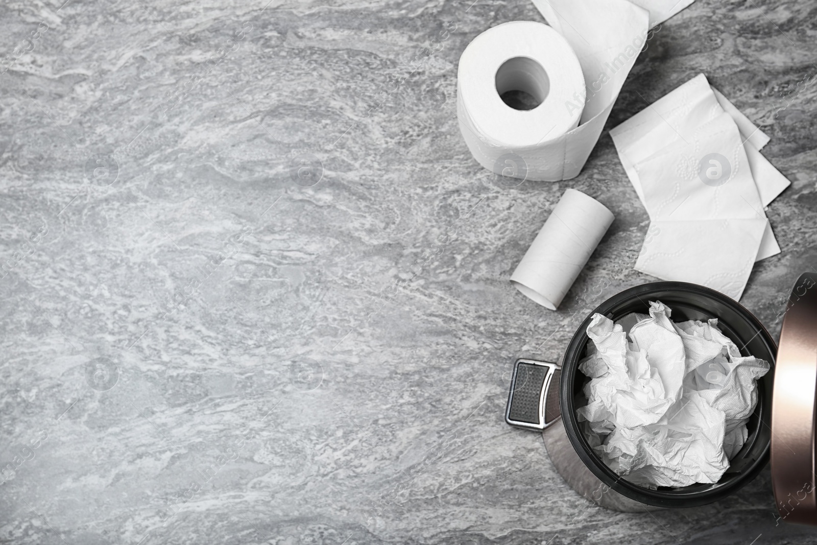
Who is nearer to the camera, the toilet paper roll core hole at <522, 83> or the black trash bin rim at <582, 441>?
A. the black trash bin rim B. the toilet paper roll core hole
A. the black trash bin rim

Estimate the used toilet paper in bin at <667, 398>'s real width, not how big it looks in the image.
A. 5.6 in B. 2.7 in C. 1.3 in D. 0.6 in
A. 5.6 in

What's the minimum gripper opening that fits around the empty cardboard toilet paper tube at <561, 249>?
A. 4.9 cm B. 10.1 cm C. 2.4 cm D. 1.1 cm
A. 4.9 cm

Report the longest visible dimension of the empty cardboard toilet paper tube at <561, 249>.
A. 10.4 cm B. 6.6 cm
A. 10.4 cm

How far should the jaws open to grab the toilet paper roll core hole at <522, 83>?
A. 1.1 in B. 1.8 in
B. 1.8 in

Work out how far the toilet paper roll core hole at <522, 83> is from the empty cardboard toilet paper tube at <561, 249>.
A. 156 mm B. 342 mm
A. 156 mm

